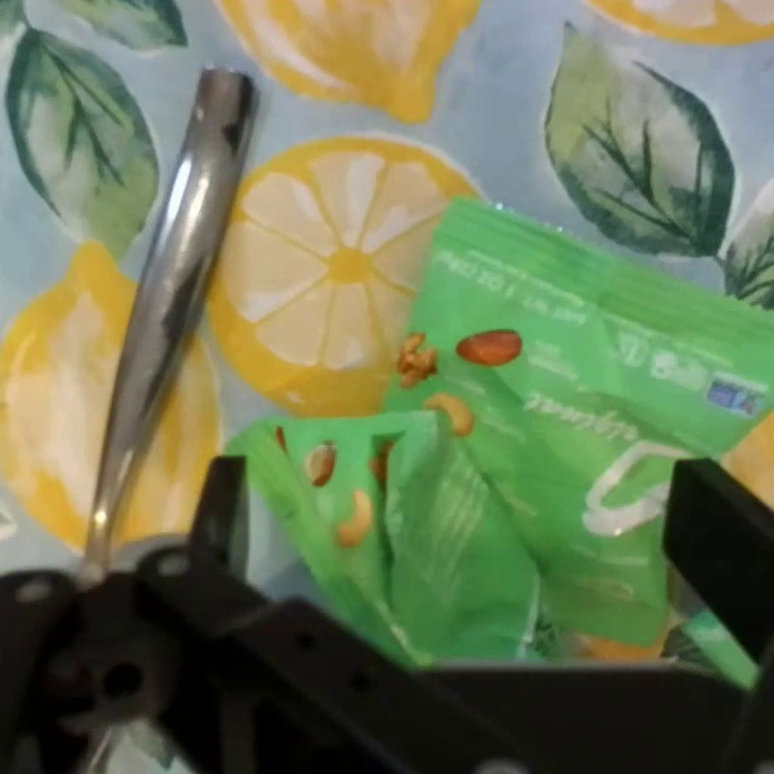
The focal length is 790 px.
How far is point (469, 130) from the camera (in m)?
0.19
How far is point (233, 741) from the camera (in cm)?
9.9
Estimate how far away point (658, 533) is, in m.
0.18
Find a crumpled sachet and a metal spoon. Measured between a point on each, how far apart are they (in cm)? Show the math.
Crumpled sachet: at (376, 538), depth ~ 17.3 cm
Metal spoon: at (172, 290), depth ~ 20.2 cm
Difference across the image ~ 7.6 cm
Depth difference = 20.2 - 17.3 = 2.9 cm
Total distance = sqrt(difference across the image**2 + depth difference**2) = sqrt(7.6**2 + 2.9**2) = 8.1 cm
